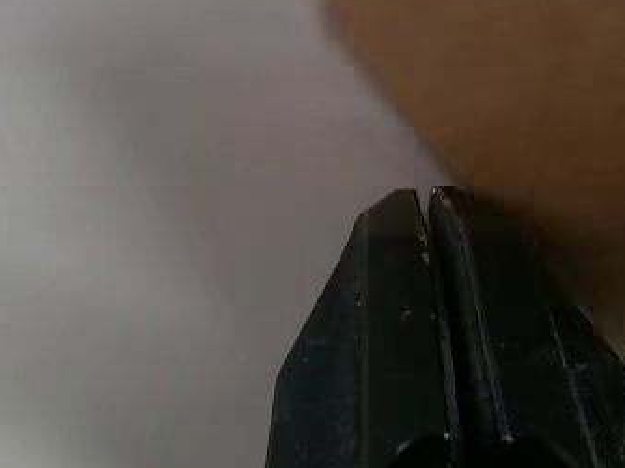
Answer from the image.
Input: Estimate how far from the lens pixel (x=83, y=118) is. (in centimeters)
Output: around 10 centimeters
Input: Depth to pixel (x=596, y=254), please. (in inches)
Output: around 3 inches
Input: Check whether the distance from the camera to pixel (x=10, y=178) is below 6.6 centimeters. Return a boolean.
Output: false
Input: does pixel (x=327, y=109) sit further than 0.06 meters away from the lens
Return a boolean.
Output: true
